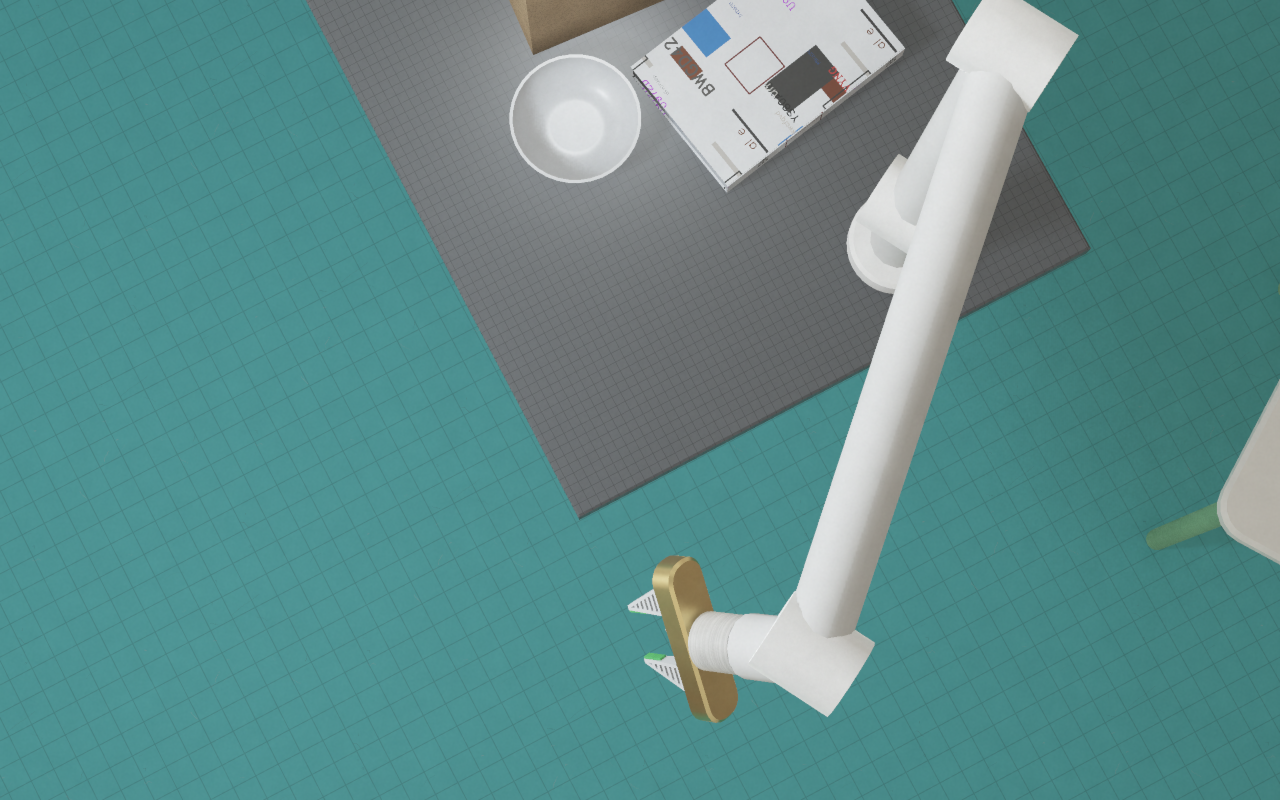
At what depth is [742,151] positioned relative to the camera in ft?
8.490

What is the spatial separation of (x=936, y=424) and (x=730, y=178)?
3.295 ft

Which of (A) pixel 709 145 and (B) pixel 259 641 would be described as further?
(B) pixel 259 641

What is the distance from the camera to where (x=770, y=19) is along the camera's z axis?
260.5 centimetres

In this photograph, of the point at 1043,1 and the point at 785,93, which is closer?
the point at 785,93

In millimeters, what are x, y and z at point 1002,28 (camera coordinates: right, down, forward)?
(291, -298, 2136)

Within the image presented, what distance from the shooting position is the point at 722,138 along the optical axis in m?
2.589

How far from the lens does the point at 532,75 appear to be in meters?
2.594

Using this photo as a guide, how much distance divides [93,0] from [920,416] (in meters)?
1.774

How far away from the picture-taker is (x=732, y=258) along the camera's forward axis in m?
2.603

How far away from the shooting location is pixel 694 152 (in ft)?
8.582

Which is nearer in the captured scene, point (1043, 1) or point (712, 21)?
point (712, 21)

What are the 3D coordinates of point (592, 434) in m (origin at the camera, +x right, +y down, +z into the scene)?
(-0.046, 0.033, 2.580)

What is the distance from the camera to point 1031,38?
84.04 inches

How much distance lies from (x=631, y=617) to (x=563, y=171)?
101.2cm

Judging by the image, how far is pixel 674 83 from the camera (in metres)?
2.597

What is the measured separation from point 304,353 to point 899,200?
4.325 ft
